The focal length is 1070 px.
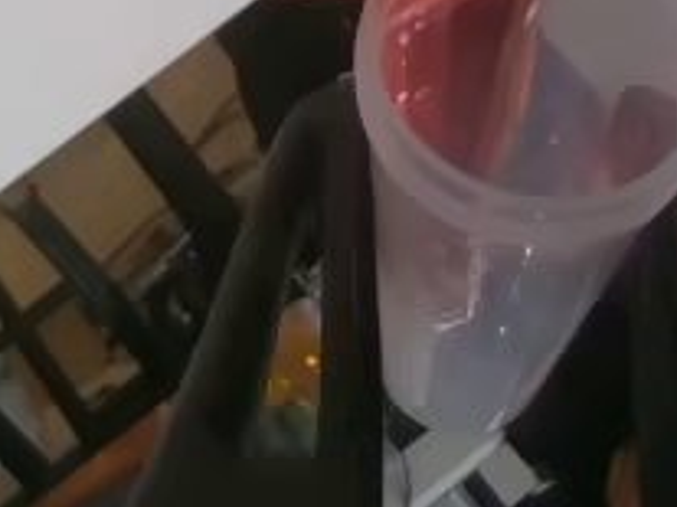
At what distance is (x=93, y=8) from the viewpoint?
323 mm

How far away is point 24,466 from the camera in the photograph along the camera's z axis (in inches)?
36.28

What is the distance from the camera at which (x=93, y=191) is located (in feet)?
5.900

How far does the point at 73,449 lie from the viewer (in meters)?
0.910

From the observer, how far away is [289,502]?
0.081 metres

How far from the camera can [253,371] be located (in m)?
0.092
